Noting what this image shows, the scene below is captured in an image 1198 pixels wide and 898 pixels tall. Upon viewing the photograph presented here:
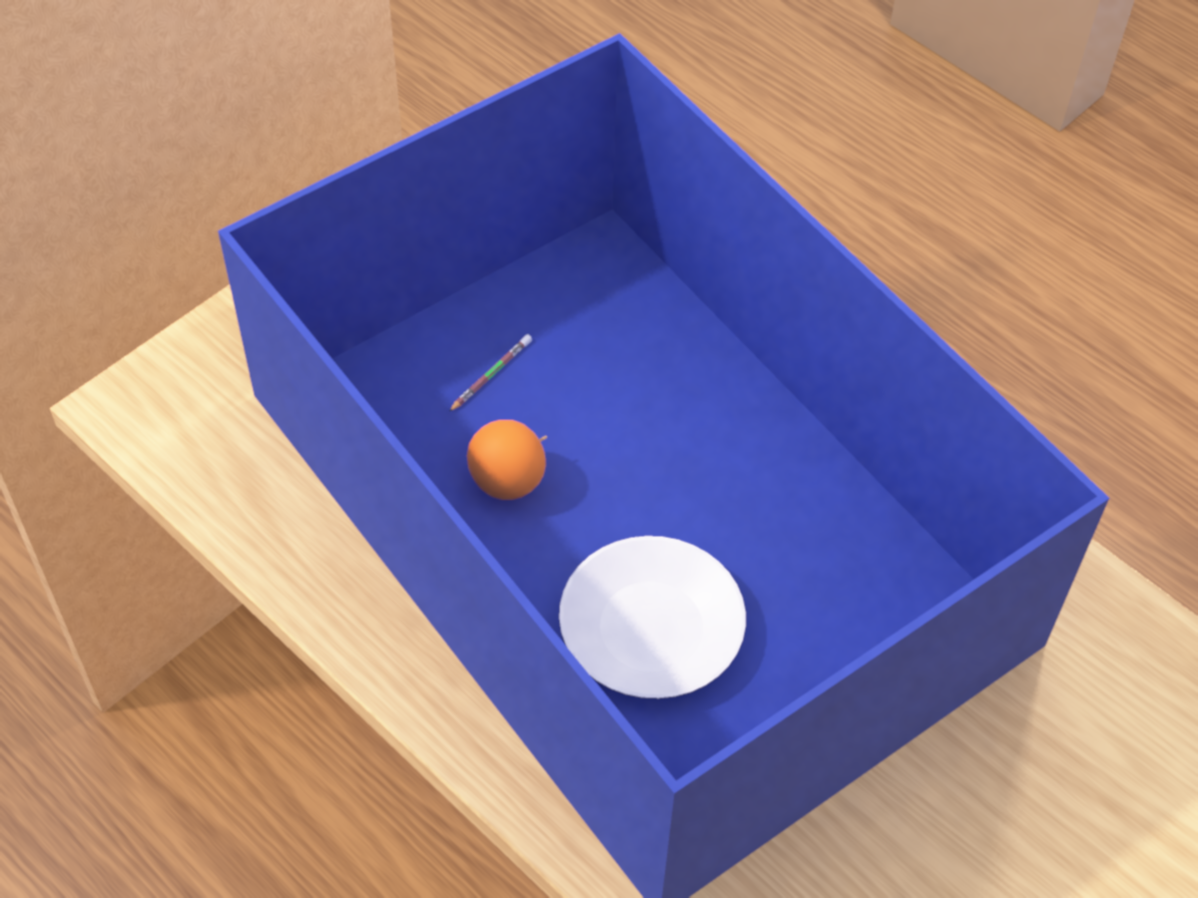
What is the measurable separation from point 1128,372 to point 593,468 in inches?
53.29

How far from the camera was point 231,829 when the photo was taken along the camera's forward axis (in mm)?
2307

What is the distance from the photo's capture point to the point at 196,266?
6.525 feet

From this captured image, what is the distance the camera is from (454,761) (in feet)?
4.861

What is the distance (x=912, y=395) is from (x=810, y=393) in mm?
160

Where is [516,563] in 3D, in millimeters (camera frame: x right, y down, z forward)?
(-69, 96, 1584)

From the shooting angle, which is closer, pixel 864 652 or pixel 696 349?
pixel 864 652

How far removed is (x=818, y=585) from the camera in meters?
1.577

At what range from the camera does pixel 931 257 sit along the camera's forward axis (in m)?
2.863

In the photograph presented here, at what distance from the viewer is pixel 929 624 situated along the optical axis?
1.316m

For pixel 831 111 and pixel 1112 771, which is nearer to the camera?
pixel 1112 771

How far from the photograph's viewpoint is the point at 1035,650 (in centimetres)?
154.1

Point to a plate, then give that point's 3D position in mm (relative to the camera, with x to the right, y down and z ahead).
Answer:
(652, 617), at (44, 139, 1552)

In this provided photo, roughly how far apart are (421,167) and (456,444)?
0.799ft

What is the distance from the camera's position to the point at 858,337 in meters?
1.547

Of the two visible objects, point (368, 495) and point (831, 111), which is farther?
point (831, 111)

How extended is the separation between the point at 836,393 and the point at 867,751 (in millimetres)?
334

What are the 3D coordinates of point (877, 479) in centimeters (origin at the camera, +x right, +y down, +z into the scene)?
(24.2, 2.7, 163.9)
